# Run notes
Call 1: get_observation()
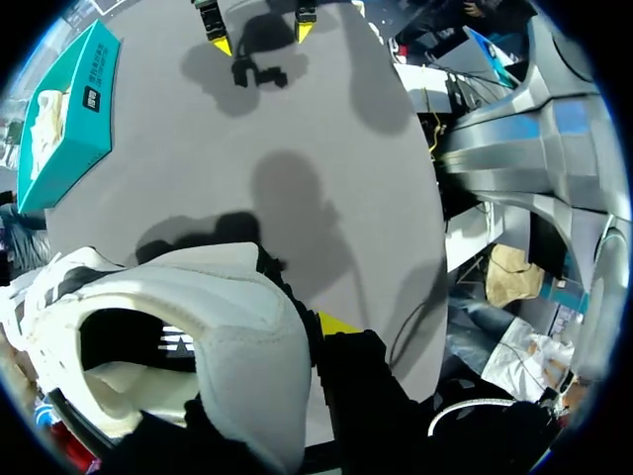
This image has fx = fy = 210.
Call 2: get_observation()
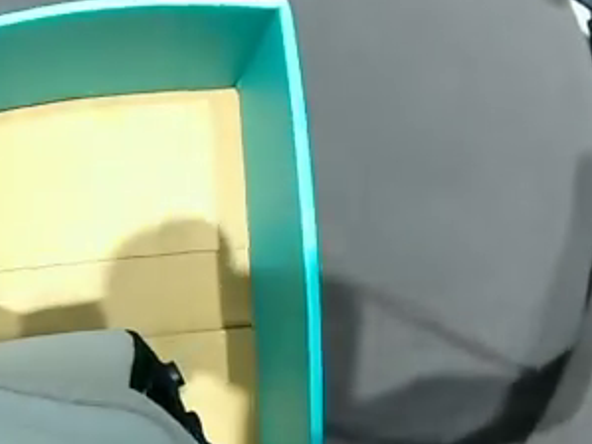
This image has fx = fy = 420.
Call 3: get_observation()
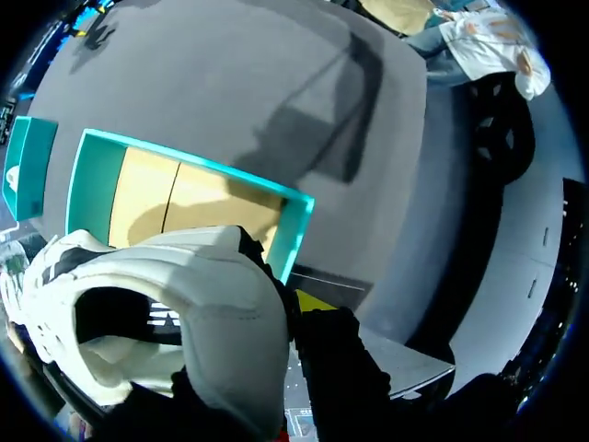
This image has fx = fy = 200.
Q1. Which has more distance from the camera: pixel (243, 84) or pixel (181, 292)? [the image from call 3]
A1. Pixel (243, 84)

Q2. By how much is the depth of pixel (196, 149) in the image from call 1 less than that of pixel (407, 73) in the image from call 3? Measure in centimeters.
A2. 7.1 centimeters

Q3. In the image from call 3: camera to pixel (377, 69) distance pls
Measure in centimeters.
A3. 34.2 centimeters

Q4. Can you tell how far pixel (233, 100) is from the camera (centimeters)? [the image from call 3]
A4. 31.0 centimeters

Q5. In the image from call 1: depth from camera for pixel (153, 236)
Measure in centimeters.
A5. 29.1 centimeters

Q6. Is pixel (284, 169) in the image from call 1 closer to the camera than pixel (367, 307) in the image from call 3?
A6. Yes

